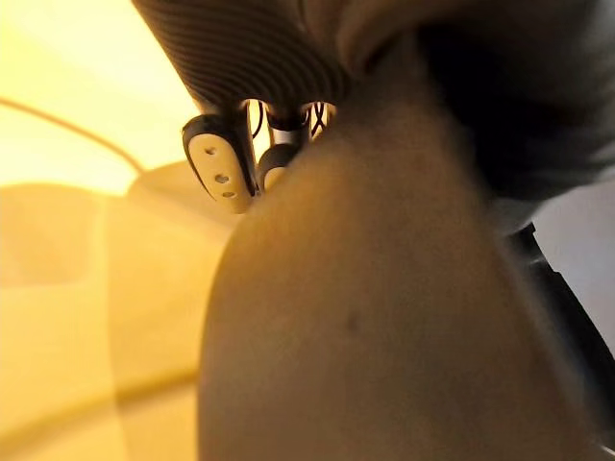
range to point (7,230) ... 5.5 inches
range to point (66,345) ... 6.0 inches
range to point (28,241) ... 5.7 inches
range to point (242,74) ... 2.8 inches
